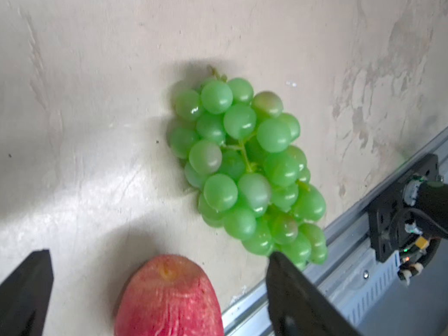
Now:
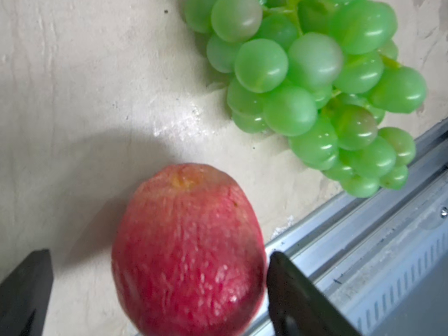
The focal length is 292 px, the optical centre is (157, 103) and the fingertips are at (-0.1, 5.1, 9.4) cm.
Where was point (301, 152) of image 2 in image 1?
[248, 247]
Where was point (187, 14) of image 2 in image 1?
[172, 144]
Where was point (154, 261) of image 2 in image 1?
[150, 335]
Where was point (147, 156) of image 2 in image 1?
[140, 246]
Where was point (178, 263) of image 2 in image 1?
out of view
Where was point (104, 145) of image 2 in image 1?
[110, 241]
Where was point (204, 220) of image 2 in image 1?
[183, 305]
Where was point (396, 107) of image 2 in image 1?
[309, 216]
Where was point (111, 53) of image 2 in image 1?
[119, 174]
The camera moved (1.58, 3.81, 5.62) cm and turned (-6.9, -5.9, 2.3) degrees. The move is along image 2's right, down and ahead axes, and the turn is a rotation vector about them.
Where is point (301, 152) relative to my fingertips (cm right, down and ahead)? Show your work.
Match in image 1: (248, 247)
Lens distortion: small, but non-square pixels can throw off triangulation
Depth by eye ≈ 12.5 cm
Right of the camera = (x - centre x) * depth / focal length = (301 - 157) * 12.5 / 292 = 6.2 cm
Down from the camera = (y - centre y) * depth / focal length = (152 - 103) * 12.5 / 292 = 2.1 cm
From the fingertips = (right, down, depth) - fingertips = (6.2, 2.1, 12.5) - (-0.1, 5.1, 9.4) = (6.3, -3.0, 3.1) cm
Between the fingers? no
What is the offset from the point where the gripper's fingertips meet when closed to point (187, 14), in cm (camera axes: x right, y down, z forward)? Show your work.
Match in image 1: (172, 144)
Lens distortion: small, but non-square pixels can throw off triangulation
Depth by eye ≈ 12.7 cm
Right of the camera ≈ 1.3 cm
Down from the camera ≈ -3.6 cm
From the fingertips = (right, down, depth) - fingertips = (1.3, -3.6, 12.7) - (-0.1, 5.1, 9.4) = (1.4, -8.7, 3.3) cm
Between the fingers? no
